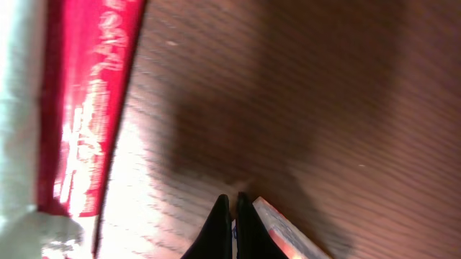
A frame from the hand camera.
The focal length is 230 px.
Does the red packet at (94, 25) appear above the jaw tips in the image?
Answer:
yes
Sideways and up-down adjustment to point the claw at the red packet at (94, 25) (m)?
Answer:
left: 0.045, up: 0.070
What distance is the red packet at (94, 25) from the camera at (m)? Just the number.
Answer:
0.077
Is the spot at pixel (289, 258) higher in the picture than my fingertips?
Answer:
no
